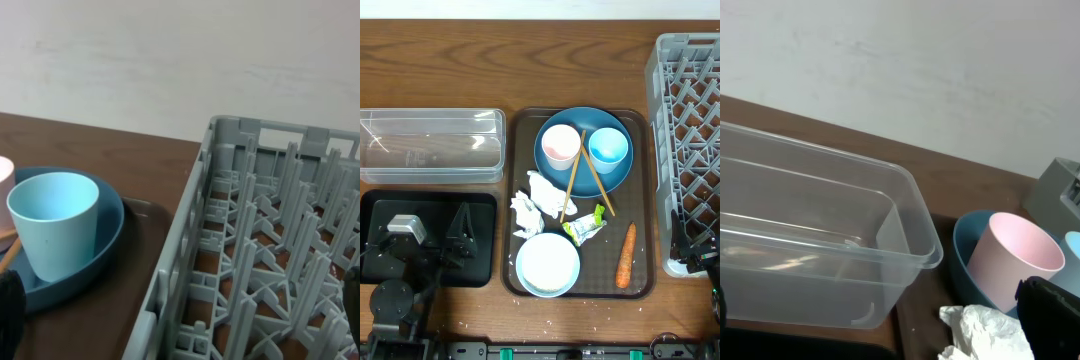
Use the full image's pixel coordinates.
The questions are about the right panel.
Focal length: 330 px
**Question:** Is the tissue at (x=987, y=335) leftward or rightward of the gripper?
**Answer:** Right

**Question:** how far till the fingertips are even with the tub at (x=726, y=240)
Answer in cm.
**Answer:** ~8.3 cm

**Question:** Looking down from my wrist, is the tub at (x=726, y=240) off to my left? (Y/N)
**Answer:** Y

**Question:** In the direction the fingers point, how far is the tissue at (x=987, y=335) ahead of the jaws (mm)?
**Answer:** ~109 mm

